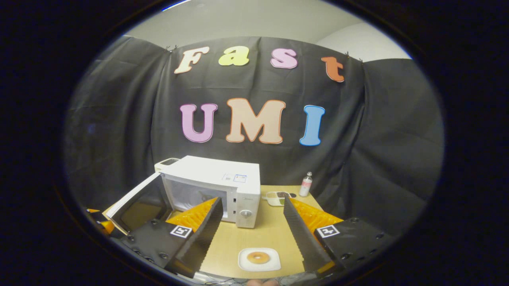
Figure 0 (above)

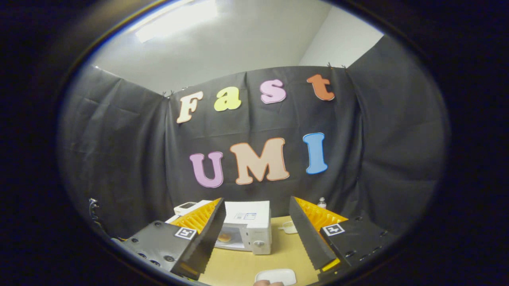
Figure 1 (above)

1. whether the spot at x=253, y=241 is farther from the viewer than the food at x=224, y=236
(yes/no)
no
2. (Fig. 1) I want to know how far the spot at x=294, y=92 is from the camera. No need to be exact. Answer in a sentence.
The depth of the spot at x=294, y=92 is 859 mm.
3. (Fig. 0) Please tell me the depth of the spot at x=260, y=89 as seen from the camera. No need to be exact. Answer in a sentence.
The spot at x=260, y=89 has a depth from the camera of 750 mm.
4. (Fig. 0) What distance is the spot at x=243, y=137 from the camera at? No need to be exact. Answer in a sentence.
The z-distance from the camera to the spot at x=243, y=137 is 819 mm.
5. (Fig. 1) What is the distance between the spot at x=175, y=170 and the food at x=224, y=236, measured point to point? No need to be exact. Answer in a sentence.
The spot at x=175, y=170 and the food at x=224, y=236 are 708 mm apart.
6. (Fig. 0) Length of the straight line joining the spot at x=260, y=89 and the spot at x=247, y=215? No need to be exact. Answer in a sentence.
A string stretched from the spot at x=260, y=89 to the spot at x=247, y=215 would measure 789 mm.
